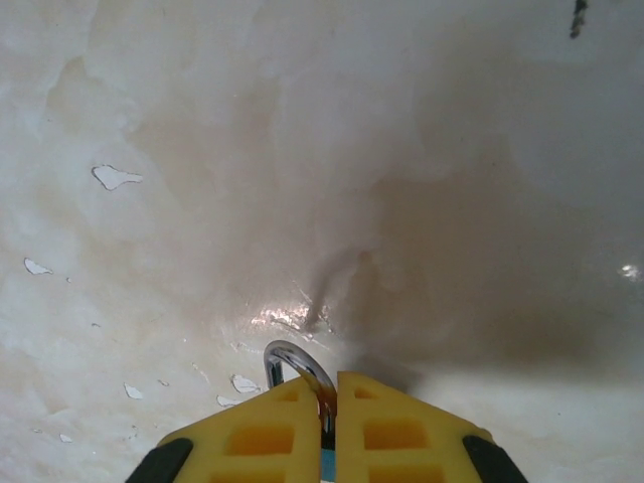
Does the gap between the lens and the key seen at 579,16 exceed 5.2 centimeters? Yes
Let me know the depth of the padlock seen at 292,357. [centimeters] Around 9.3 centimeters
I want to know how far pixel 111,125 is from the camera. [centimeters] Around 10.4 centimeters
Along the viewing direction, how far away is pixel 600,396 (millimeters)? Around 89 millimeters
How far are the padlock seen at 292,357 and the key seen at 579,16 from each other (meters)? Around 0.087 meters
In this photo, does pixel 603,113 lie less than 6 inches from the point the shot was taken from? Yes
